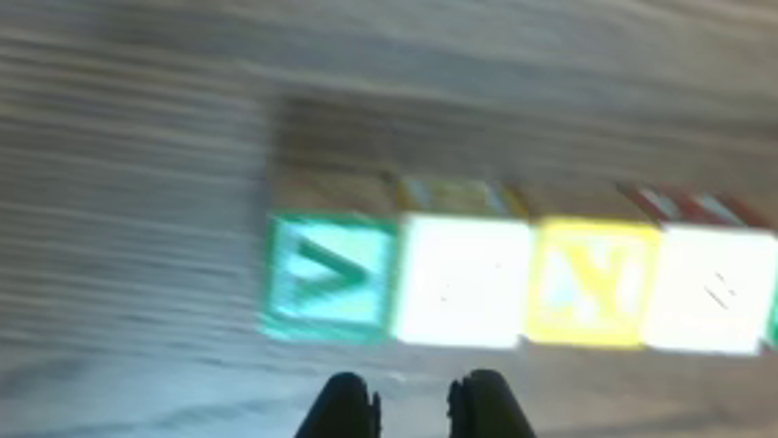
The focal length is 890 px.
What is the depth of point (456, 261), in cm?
19.9
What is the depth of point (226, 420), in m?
0.234
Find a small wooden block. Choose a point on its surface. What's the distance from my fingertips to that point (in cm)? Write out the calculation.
Where the fingertips would meet: at (392, 421), depth ≈ 9.5 cm
Small wooden block: at (467, 253), depth ≈ 19.9 cm
Forward = object depth - fingertip depth = 19.9 - 9.5 = 10.4 cm
Right of the fingertips ≈ 1.6 cm
Down from the fingertips ≈ -0.1 cm
Straight-line distance = sqrt(forward^2 + right^2 + down^2) = sqrt(10.4^2 + 1.6^2 + (-0.1)^2) = 10.5 cm
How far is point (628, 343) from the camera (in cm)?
20.9
